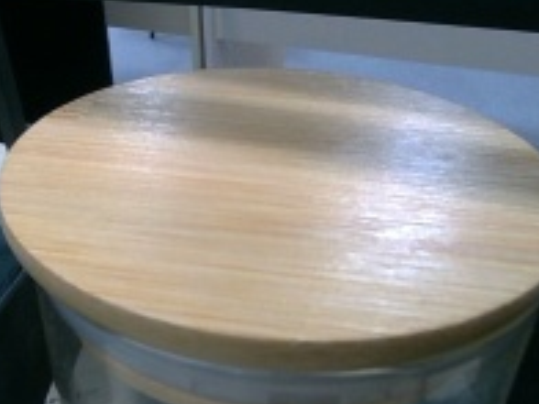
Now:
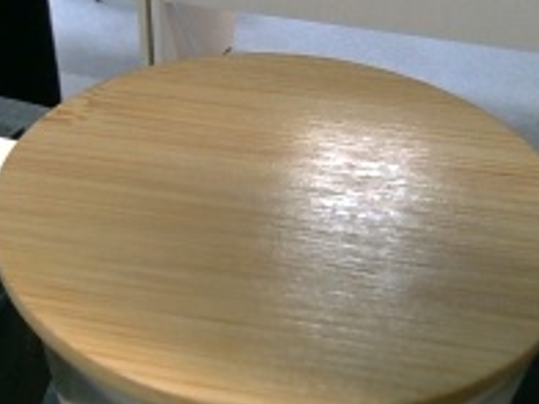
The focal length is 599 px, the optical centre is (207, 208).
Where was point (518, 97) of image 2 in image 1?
out of view
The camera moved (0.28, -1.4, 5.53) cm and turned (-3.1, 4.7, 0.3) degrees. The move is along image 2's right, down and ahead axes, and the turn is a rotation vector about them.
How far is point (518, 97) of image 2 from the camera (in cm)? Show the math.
Match in image 1: out of view, so can't triangulate
Depth by eye ≈ 185.8 cm
